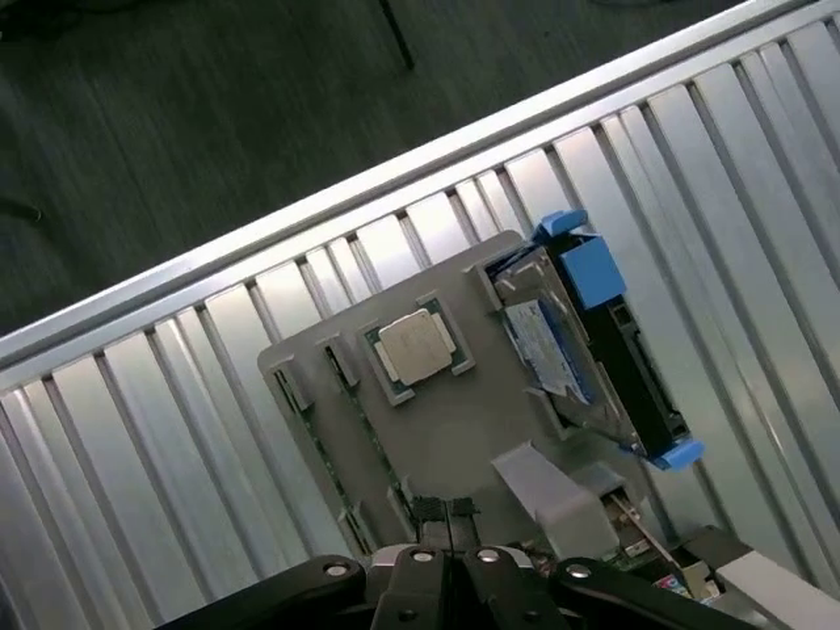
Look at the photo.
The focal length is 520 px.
Estimate the distance between the camera and the square silver processor at (415, 347). Along the camera's viewing axis, the square silver processor at (415, 347) is 35.1 cm out.
is the square silver processor at (415, 347) thinner than 3 cm across nope
